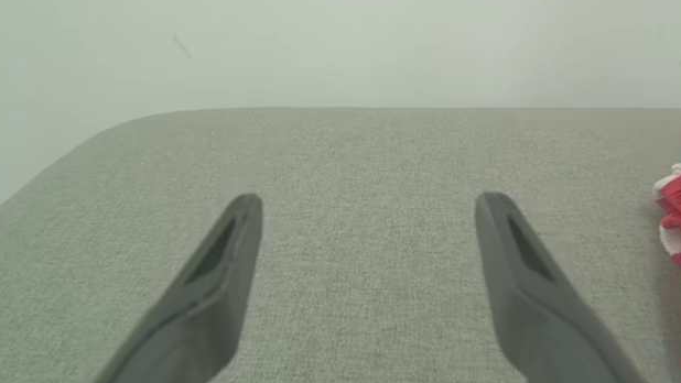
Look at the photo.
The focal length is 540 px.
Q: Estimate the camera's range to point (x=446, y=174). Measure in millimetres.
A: 357 millimetres
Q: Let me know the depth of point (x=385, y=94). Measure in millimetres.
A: 649 millimetres
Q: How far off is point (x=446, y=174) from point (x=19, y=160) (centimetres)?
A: 68.2 centimetres
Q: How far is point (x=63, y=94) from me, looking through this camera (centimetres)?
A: 71.7 centimetres
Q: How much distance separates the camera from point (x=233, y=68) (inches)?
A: 26.1 inches
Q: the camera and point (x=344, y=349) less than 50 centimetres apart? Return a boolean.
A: true
